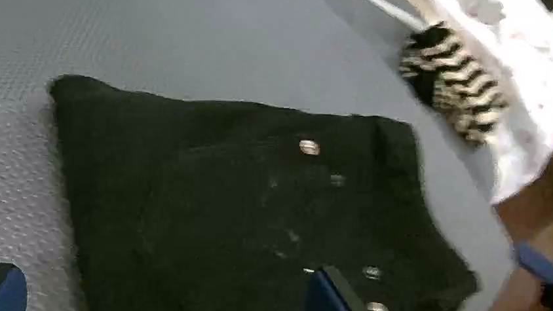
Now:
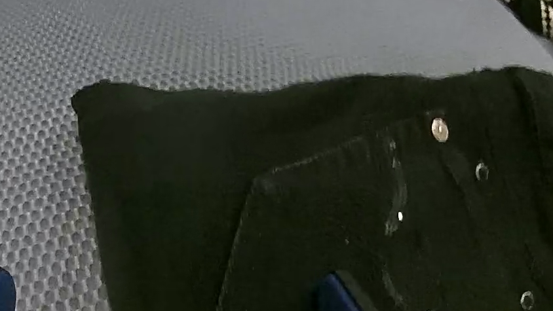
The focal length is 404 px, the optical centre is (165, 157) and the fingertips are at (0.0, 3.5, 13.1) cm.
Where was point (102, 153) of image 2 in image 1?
[71, 129]
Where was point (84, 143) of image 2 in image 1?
[58, 123]
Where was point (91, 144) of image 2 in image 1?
[65, 124]
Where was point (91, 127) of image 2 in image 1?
[68, 107]
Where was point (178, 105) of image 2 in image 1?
[132, 102]
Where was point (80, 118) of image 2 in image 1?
[56, 101]
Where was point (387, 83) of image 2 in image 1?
[277, 112]
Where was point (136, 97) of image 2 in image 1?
[103, 89]
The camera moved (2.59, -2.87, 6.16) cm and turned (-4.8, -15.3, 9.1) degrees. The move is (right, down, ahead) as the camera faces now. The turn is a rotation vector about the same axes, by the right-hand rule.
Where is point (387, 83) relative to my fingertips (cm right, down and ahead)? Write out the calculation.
Same point in image 1: (277, 112)
Lens distortion: too large to triangulate
Depth by eye: about 16.1 cm
Right of the camera: about 10.1 cm
Down from the camera: about -3.3 cm
From the fingertips = (right, down, depth) - fingertips = (10.1, -3.3, 16.1) - (0.0, 3.5, 13.1) = (10.1, -6.8, 3.0) cm
Between the fingers? no
